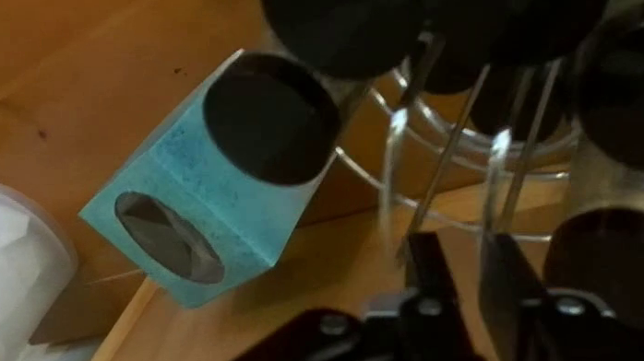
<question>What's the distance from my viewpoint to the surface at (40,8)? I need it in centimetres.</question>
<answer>It's 55 cm away.</answer>
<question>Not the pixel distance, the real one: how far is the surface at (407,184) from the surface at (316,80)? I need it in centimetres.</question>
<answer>Roughly 34 cm in a straight line.</answer>
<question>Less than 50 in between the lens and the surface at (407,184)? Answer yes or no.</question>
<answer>yes</answer>
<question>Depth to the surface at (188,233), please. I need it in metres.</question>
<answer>Looks like 0.46 m.</answer>
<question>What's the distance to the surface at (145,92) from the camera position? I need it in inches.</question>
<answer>It's roughly 22 in from the lens.</answer>
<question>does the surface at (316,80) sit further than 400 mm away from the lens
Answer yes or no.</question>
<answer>no</answer>
